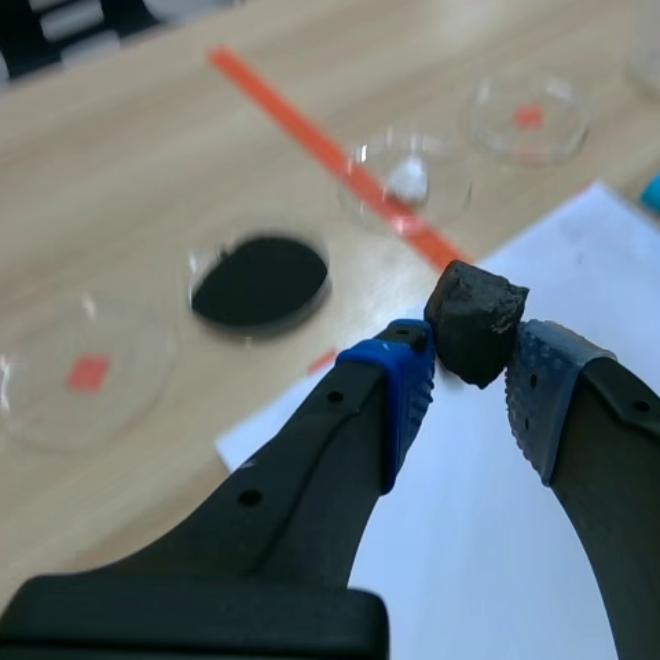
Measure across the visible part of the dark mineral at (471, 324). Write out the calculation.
Real size: about 2.4 cm
Opposite edges: (426, 306), (515, 342)
Size in the image = sqrt((515 - 426)^2 + (342 - 306)^2) = 96 px
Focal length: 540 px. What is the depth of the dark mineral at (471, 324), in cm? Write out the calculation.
Distance from the camera = focal length * real size / size in the image = 540 * 2.4 / 96 = 13.5 cm
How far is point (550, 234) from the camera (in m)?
0.343
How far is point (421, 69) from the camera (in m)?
0.442
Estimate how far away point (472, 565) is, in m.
0.237
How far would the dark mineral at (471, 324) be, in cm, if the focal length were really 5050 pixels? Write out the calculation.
Distance from the camera = focal length * real size / size in the image = 5050 * 2.4 / 96 = 126.2 cm
